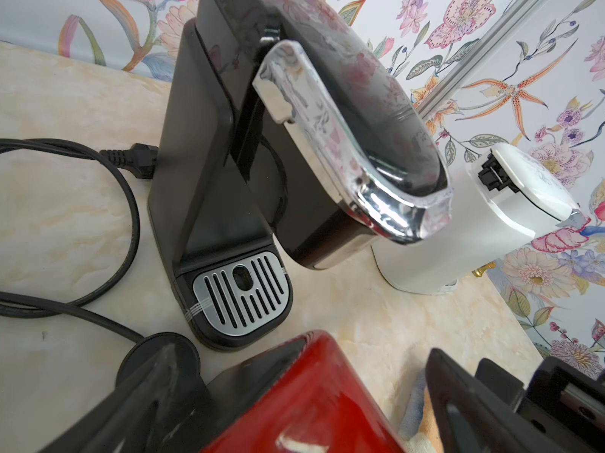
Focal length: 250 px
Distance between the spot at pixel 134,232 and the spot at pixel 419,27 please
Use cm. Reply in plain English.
A straight line from the spot at pixel 134,232 to the spot at pixel 419,27 would be 66.8 cm long.
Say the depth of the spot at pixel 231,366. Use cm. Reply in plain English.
The distance between the lens and the spot at pixel 231,366 is 24.8 cm.
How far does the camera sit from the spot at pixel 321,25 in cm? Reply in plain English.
The spot at pixel 321,25 has a depth from the camera of 12.8 cm.
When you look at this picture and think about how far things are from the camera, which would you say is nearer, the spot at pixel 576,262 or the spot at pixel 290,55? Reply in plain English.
For the spot at pixel 576,262 versus the spot at pixel 290,55, closer to the camera is the spot at pixel 290,55.
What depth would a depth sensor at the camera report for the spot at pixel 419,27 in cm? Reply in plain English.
In this image, the depth of the spot at pixel 419,27 is roughly 55.2 cm.
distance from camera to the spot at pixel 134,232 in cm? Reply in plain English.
The range from the camera to the spot at pixel 134,232 is 25.9 cm.
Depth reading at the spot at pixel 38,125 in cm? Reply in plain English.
The spot at pixel 38,125 is at a depth of 26.8 cm.
